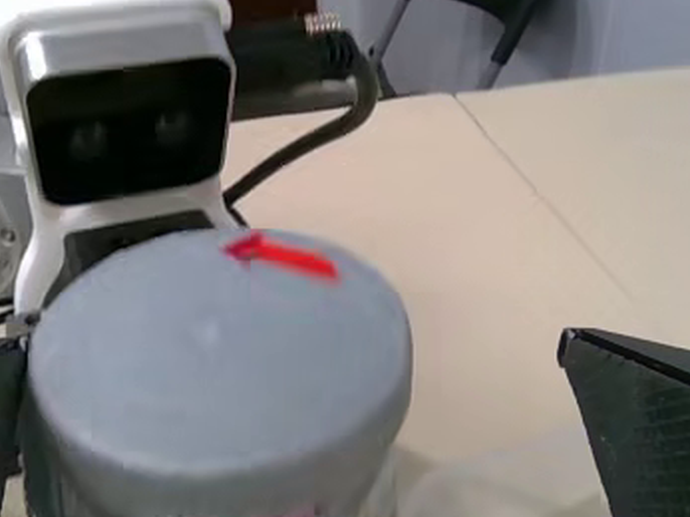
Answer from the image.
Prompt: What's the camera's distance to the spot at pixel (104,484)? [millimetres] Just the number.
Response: 80

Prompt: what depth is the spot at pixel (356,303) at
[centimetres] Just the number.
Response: 10

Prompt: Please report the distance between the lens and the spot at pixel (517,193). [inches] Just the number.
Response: 23

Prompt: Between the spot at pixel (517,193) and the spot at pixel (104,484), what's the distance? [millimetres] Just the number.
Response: 526

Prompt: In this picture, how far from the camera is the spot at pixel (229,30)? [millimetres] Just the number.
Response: 172

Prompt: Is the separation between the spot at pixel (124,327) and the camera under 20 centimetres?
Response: yes

